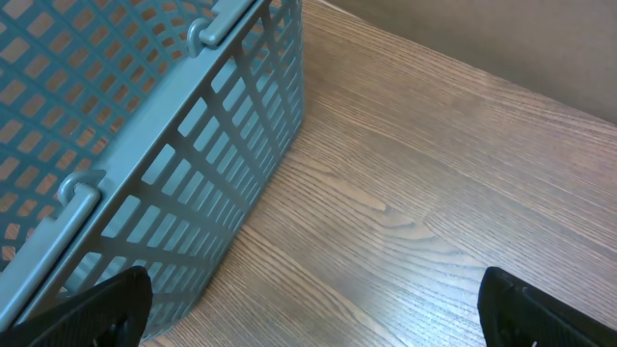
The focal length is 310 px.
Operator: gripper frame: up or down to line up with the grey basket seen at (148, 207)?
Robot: The gripper should go down.
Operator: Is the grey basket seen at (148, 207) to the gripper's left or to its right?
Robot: I'm going with left.
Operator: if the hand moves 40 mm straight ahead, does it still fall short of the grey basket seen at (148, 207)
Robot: Yes.
